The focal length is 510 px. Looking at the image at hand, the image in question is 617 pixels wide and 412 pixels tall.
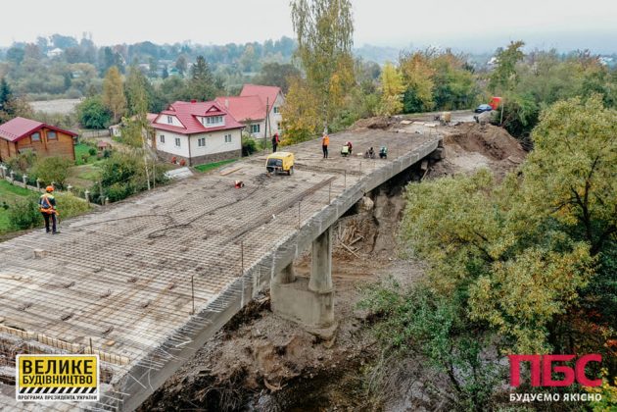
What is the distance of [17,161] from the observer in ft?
150

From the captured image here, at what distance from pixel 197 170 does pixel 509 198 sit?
118 feet

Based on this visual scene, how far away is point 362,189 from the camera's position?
965 inches

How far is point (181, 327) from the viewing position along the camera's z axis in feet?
39.7

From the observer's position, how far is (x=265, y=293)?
91.2 feet

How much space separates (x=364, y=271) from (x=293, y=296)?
7.33 meters

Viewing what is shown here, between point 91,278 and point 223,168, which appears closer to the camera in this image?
point 91,278

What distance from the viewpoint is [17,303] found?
13.4 meters

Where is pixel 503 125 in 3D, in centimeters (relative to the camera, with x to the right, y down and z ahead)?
(1955, -808, 5053)

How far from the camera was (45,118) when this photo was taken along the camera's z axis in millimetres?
71500

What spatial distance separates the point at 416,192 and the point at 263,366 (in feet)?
33.9

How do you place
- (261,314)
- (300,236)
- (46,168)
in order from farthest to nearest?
(46,168) → (261,314) → (300,236)

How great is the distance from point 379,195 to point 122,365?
2747 cm

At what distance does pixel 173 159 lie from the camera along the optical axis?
50.7 metres

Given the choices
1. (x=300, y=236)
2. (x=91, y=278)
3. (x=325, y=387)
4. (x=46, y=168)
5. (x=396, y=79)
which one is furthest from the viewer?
(x=396, y=79)

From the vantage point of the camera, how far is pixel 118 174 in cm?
3747

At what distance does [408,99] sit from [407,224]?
4147 centimetres

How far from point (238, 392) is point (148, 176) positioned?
800 inches

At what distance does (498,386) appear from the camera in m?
16.4

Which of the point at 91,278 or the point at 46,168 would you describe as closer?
the point at 91,278

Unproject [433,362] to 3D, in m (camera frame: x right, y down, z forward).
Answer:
(3.90, 4.88, 15.79)

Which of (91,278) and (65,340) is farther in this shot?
(91,278)

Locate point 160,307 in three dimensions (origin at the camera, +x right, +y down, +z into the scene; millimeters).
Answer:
(-3874, 2646, 13188)
